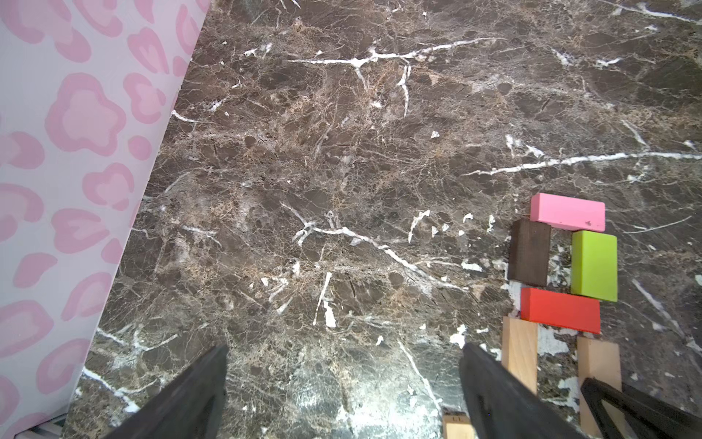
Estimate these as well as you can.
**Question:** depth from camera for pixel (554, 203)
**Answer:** 0.254 meters

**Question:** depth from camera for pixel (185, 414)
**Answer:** 0.071 meters

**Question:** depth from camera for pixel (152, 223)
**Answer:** 0.321 meters

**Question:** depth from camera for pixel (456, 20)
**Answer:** 0.334 meters

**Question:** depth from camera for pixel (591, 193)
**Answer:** 0.266 meters

